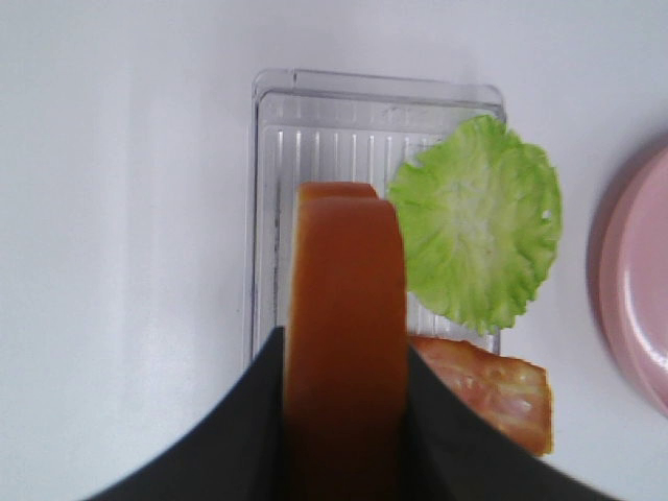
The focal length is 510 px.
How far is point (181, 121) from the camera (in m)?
0.288
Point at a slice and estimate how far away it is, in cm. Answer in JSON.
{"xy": [347, 341], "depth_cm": 8.2}
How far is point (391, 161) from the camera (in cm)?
31.3
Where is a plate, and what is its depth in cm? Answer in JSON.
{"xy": [634, 255], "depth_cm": 33.2}
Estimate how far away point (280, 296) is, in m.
0.300
